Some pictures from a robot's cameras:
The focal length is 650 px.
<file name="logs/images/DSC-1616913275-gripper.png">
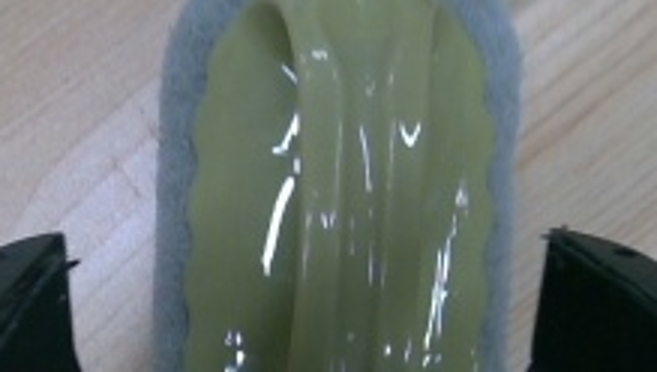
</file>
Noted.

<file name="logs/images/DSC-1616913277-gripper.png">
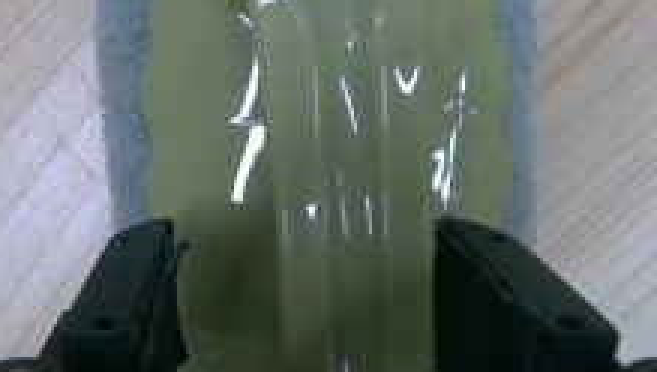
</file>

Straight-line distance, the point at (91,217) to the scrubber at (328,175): 67 millimetres.
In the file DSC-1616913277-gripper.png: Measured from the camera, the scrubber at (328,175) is 91 millimetres away.
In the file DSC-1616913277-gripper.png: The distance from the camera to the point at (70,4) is 130 millimetres.
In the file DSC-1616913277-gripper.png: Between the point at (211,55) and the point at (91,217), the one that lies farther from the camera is the point at (91,217).
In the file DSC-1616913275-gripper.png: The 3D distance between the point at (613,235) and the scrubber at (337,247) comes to 85 millimetres.
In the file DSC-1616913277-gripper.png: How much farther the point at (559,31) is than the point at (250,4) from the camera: 52 millimetres.
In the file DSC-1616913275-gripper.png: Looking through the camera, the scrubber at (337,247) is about 115 millimetres away.
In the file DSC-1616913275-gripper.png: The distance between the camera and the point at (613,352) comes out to 87 millimetres.
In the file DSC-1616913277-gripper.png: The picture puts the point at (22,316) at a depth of 134 millimetres.
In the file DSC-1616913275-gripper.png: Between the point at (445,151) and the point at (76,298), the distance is 94 millimetres.
